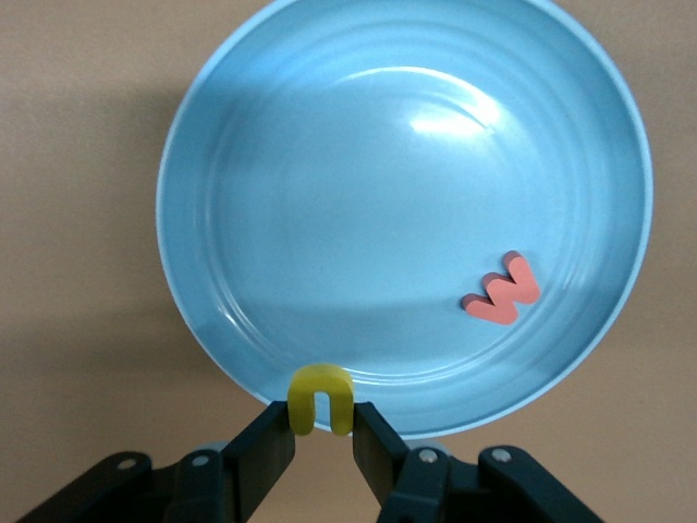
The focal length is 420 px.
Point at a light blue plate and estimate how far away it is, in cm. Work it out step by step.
Position in the image: (366, 149)
Edges: (157, 218), (649, 218)
Apparent span = 649 - 157 = 492 px
True span ≈ 19.5 cm
Distance from the camera = focal length * true span / apparent span = 420 * 19.5 / 492 = 16.6 cm
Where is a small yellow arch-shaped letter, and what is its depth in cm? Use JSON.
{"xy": [328, 378], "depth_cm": 14.6}
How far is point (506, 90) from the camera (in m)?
0.17
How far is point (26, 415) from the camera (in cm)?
23.6
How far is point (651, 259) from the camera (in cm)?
19.8
